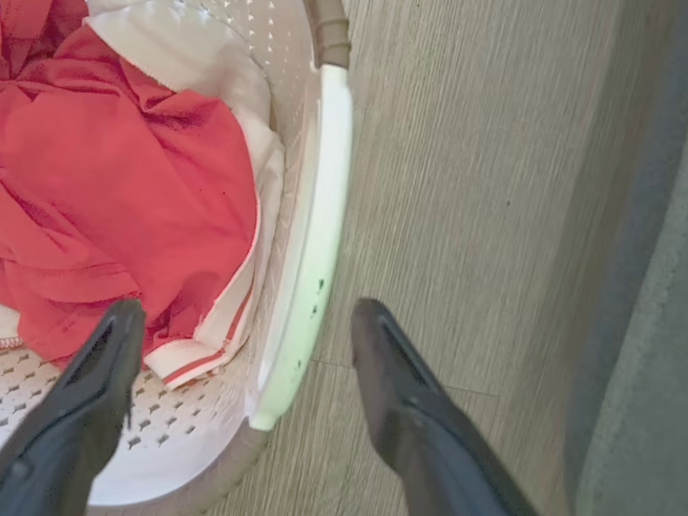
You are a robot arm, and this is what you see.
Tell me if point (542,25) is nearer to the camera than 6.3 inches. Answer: no
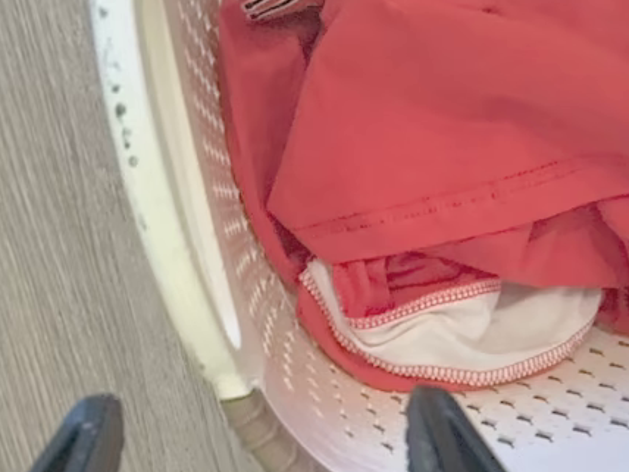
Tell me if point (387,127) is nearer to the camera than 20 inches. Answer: yes
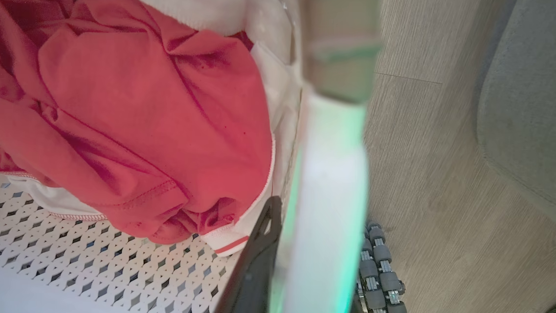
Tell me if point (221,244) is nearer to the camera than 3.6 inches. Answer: no
